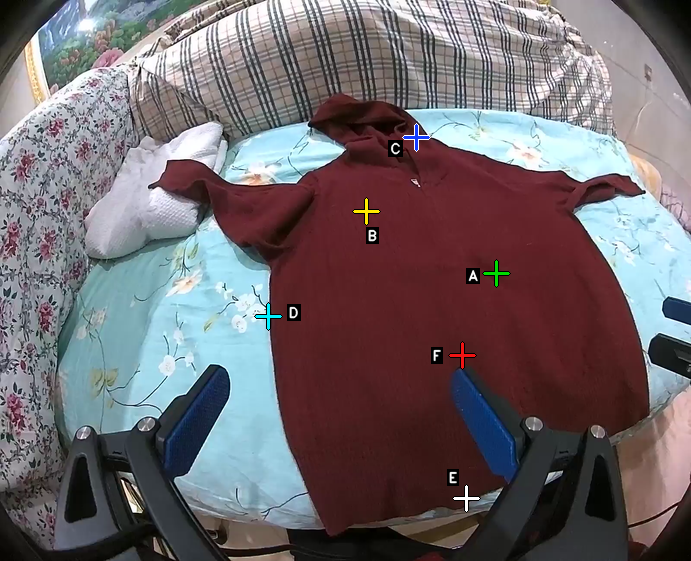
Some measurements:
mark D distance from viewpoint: 30 cm
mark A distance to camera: 28 cm
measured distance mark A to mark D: 28 cm
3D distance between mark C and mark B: 24 cm
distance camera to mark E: 15 cm
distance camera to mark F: 23 cm
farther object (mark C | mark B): Mark C
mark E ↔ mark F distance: 14 cm
